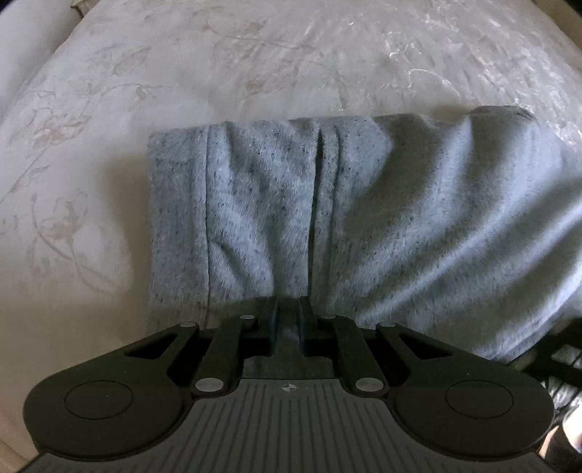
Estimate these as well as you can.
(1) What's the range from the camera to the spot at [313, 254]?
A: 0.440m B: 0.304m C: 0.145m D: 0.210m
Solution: C
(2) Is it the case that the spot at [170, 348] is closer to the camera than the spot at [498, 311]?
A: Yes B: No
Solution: A
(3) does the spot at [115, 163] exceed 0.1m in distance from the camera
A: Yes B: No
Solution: A
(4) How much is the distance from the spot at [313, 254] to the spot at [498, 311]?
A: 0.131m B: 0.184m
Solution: A
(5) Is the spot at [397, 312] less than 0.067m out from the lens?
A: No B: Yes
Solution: A
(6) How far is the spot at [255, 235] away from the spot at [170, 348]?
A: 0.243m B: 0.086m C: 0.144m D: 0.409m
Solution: B
